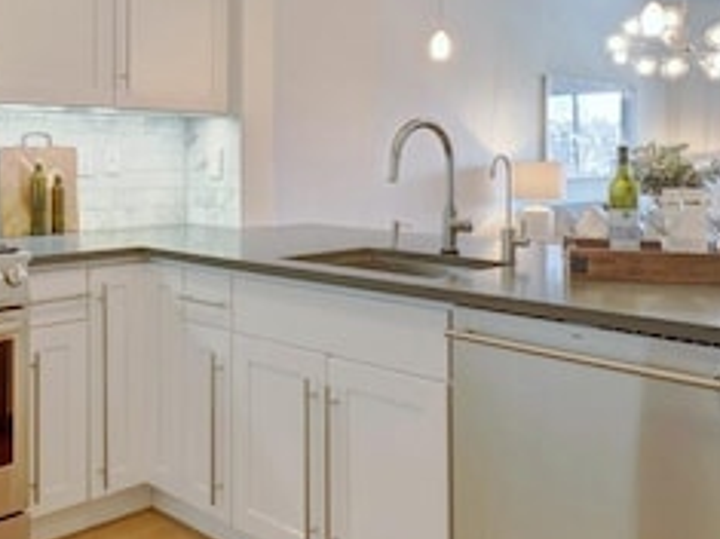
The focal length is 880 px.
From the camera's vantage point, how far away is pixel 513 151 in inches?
248

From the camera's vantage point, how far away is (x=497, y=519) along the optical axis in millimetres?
2120

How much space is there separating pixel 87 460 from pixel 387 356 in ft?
3.93

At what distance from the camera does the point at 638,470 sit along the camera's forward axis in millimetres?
1849

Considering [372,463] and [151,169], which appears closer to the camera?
[372,463]

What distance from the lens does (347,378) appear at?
240 cm

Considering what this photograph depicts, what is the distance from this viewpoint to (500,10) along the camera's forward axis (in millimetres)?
6043

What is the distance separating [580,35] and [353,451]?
17.6 ft

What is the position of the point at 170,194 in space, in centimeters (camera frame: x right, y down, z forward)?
(-84, -34, 377)

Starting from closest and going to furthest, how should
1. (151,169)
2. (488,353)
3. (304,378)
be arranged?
(488,353), (304,378), (151,169)

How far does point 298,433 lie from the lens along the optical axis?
2.56 metres

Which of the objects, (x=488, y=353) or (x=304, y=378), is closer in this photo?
(x=488, y=353)

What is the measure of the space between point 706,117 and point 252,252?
616cm

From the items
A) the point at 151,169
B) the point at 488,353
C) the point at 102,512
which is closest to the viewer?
the point at 488,353

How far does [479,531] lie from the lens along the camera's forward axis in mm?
2166

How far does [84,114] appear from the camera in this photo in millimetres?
3393

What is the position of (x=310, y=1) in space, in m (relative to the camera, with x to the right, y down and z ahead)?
(-0.25, -1.34, 4.20)

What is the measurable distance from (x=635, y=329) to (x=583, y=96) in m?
5.48

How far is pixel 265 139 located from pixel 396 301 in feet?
5.37

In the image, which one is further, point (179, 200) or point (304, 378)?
point (179, 200)

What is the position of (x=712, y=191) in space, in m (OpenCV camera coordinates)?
(0.95, -0.23, 2.47)

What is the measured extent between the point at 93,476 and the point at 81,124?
4.47ft

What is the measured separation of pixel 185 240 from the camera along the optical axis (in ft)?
10.4
